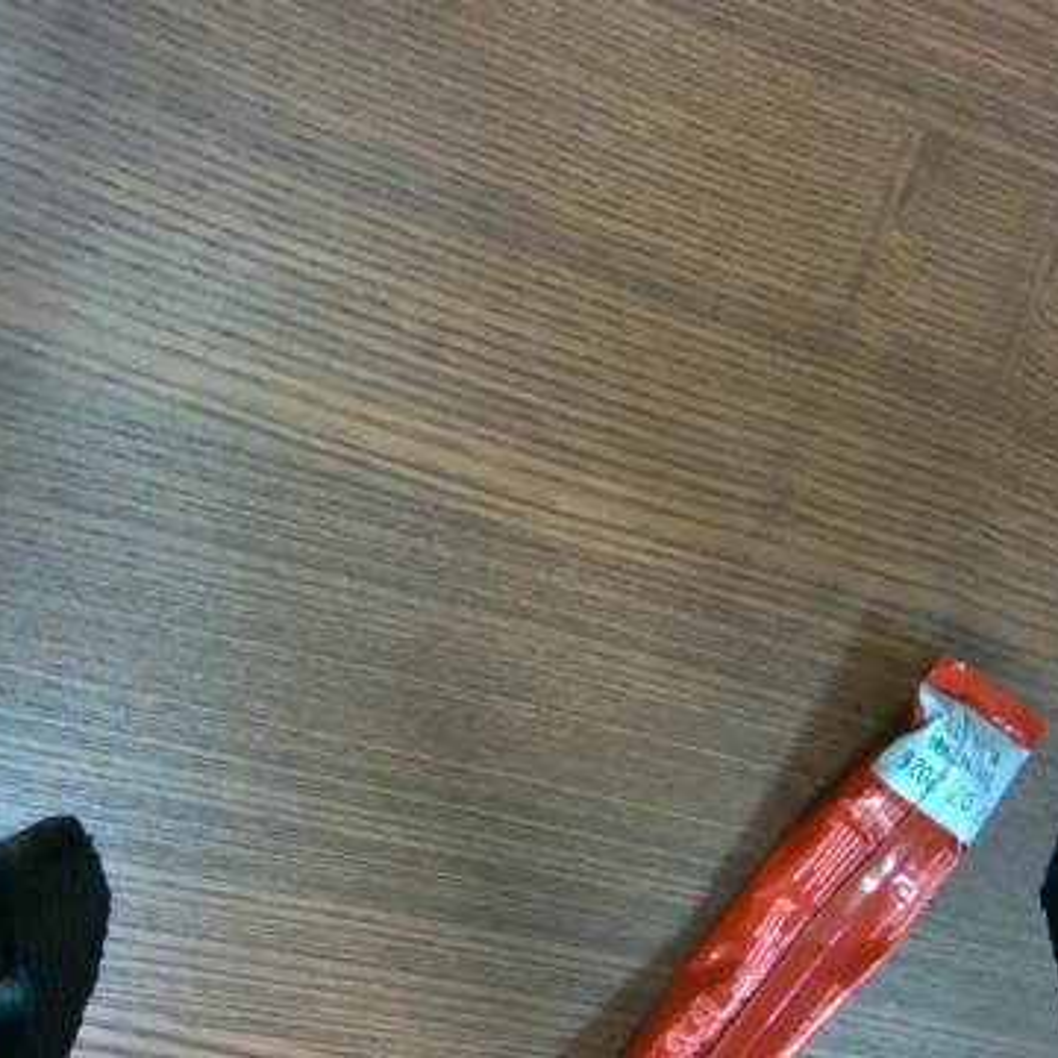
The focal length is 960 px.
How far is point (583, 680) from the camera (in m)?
0.20
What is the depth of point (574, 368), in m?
0.19
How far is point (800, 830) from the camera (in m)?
0.20
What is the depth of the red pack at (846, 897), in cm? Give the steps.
Physical span ≈ 3.1 cm
Edge pixels: (782, 846), (901, 941)
Span in the image = √((901 - 782)² + (941 - 846)²) = 152 px
Depth = focal length · physical span / span in the image = 960 · 3.1 / 152 = 19.6 cm
